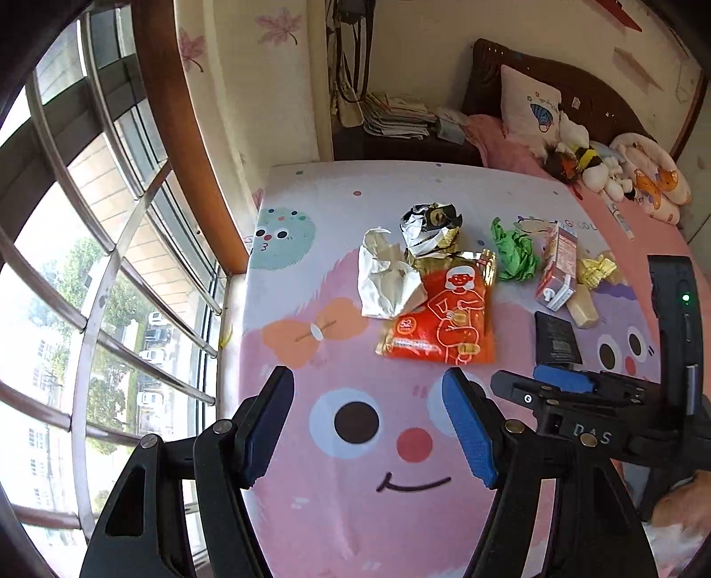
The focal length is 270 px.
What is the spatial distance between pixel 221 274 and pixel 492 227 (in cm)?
68.4

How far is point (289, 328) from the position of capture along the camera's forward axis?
288 mm

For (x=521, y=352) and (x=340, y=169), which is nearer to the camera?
(x=521, y=352)

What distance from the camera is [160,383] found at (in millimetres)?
373

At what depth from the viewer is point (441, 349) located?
0.862 ft

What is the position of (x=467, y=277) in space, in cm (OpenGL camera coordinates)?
(11.2, 3.0, -28.8)

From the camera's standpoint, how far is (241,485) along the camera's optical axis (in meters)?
0.061

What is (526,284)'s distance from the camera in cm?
33.2

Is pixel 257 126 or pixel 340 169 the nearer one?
pixel 257 126

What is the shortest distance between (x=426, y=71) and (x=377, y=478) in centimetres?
143.2

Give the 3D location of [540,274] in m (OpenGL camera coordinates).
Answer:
(0.255, 0.043, -0.341)

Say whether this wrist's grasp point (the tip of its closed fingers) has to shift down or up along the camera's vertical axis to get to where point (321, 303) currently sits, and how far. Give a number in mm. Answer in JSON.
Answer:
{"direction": "up", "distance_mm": 36}

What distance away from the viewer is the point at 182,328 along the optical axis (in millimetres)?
472

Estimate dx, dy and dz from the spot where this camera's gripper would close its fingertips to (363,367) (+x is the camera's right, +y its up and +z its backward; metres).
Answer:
(-0.002, -0.028, -0.140)

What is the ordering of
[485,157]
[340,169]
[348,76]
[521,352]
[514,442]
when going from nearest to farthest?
1. [514,442]
2. [521,352]
3. [340,169]
4. [348,76]
5. [485,157]

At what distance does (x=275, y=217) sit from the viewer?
37.6cm

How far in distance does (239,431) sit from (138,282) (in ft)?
1.439

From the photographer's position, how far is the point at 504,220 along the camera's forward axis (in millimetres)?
397

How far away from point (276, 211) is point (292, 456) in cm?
33.2

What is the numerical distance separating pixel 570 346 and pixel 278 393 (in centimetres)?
33.8

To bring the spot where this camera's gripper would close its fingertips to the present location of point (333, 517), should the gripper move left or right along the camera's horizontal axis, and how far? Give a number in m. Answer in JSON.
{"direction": "left", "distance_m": 0.029}

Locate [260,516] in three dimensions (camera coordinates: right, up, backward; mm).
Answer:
(-99, -198, -187)

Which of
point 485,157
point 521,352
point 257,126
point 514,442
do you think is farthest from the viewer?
point 485,157

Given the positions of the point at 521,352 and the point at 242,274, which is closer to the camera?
the point at 521,352

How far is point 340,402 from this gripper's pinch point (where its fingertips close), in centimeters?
13.6

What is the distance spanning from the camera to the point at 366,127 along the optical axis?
867 mm

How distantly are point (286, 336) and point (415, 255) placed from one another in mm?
175
